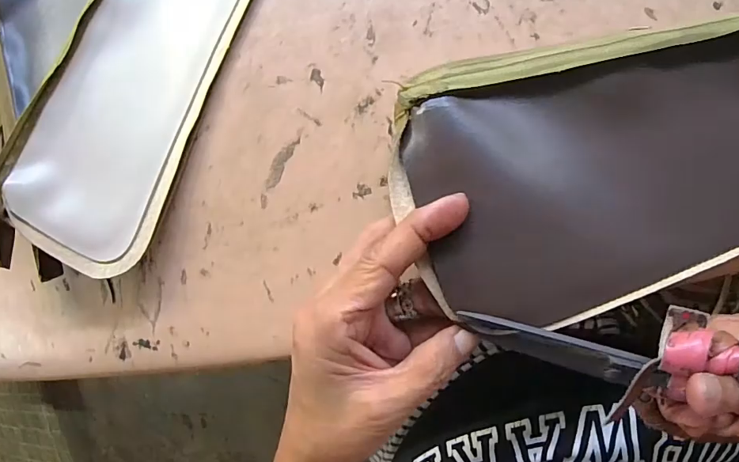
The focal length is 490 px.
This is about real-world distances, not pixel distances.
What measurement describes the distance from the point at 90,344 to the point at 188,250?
0.356 ft

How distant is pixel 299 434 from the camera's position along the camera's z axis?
0.613 feet

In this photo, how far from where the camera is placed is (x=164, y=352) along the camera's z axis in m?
0.260

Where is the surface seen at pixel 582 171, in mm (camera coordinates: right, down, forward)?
(86, -25, 182)

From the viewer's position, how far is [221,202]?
250mm

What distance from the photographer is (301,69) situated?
0.238 meters

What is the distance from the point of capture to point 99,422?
4.060 feet

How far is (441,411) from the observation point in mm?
327

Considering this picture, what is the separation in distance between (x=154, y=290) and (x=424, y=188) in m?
0.172

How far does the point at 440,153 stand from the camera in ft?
0.618

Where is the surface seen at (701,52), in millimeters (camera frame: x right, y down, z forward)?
(148, -85, 174)

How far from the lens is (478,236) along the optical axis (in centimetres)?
18.5

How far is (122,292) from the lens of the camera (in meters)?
0.269

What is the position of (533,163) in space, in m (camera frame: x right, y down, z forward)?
(0.064, -0.027, 0.184)
